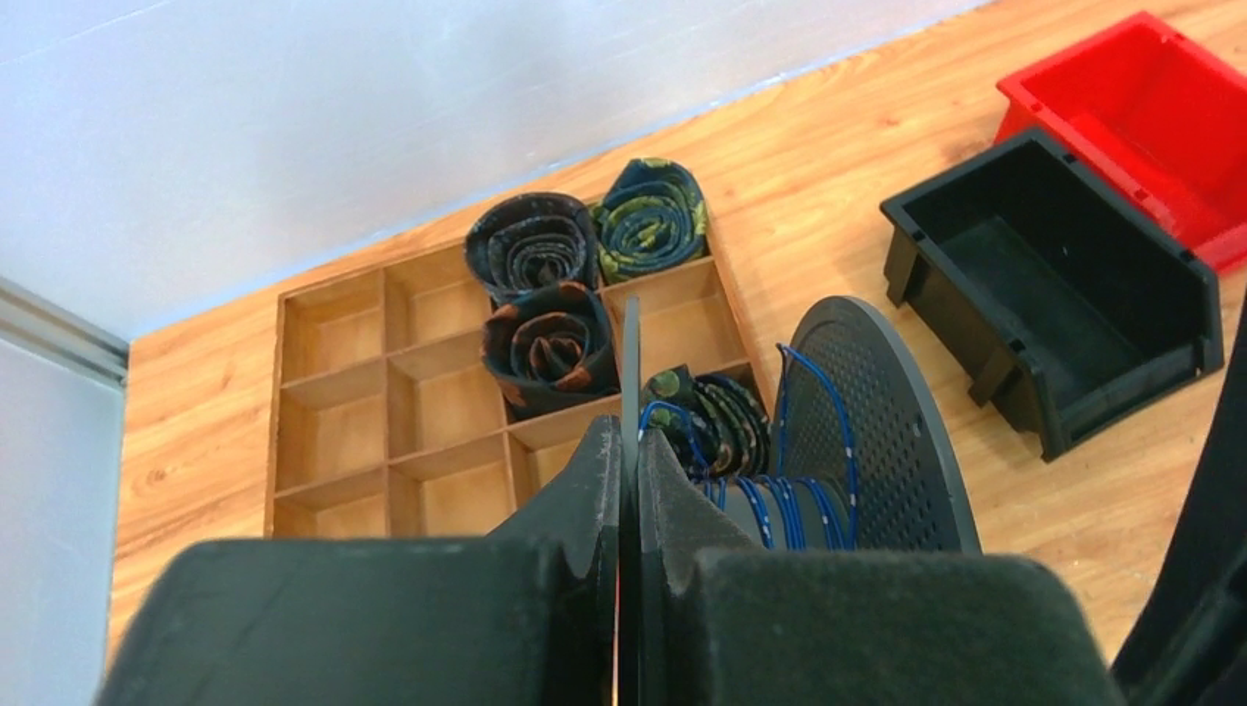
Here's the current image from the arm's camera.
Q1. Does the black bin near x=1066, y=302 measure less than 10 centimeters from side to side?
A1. no

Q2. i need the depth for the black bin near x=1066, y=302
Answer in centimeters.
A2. 43.4 centimeters

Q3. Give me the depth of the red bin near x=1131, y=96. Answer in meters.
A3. 0.467 meters

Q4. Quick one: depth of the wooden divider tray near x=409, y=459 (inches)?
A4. 16.8 inches

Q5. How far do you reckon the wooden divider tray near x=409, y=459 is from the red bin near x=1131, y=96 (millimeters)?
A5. 586 millimeters

